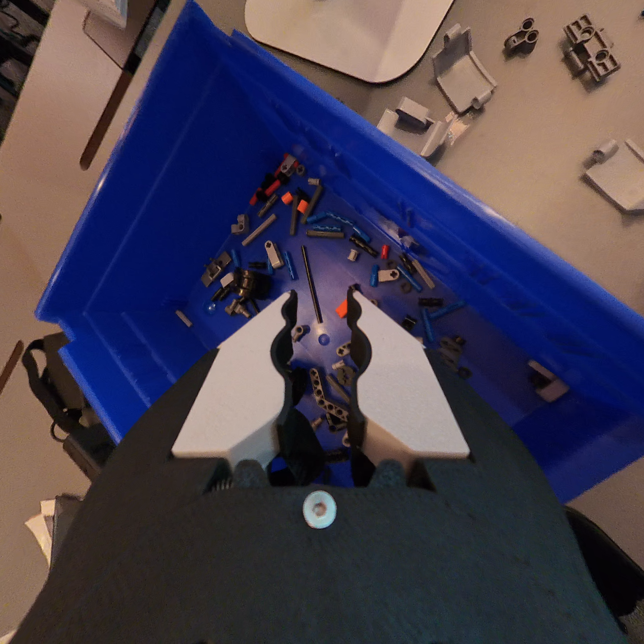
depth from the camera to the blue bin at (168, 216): 20 centimeters
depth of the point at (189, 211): 21 centimeters
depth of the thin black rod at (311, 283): 22 centimeters
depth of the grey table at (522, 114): 17 centimeters
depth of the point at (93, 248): 18 centimeters
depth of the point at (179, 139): 17 centimeters
